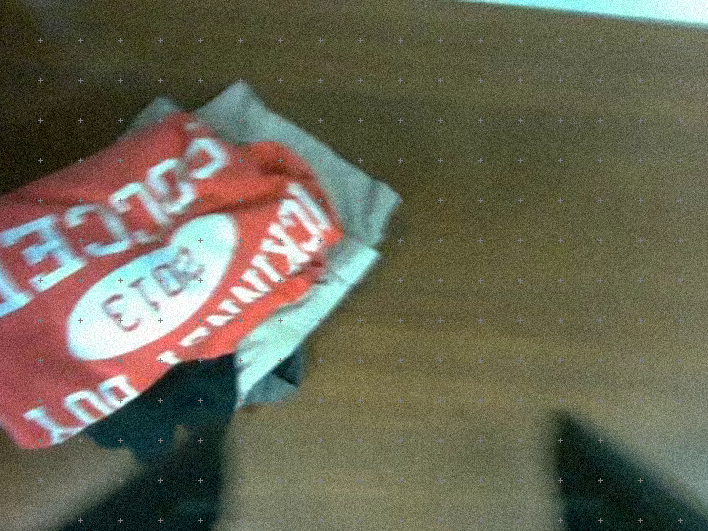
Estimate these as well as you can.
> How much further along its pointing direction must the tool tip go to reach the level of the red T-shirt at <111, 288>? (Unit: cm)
20.5 cm
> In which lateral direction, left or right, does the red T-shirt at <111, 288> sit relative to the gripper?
left
